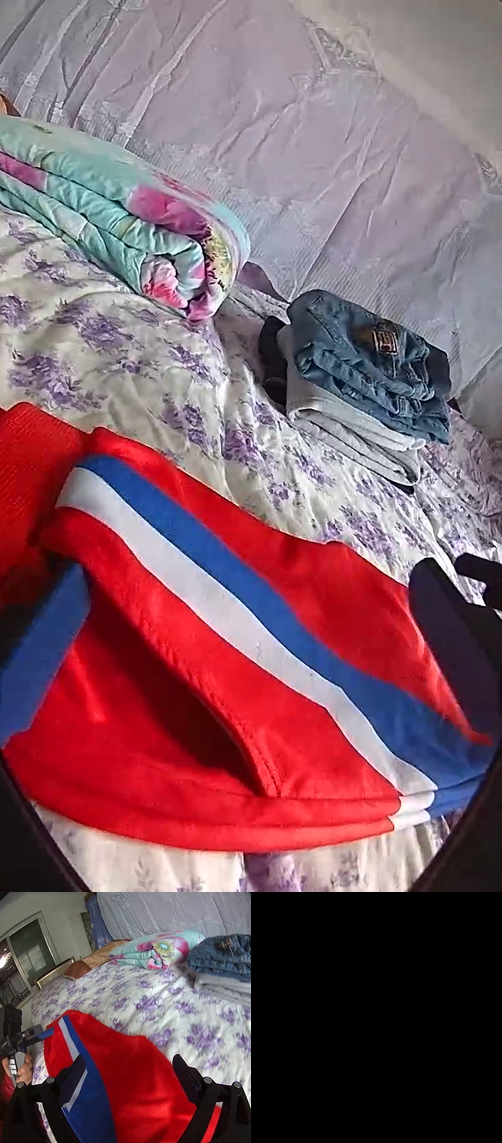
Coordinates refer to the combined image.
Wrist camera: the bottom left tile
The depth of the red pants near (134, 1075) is 16.1 centimetres.
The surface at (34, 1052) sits 26.8 centimetres from the camera.
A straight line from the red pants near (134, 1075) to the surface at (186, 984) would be 29.4 centimetres long.
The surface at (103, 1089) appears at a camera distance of 15.6 centimetres.
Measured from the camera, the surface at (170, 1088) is 13.1 centimetres away.
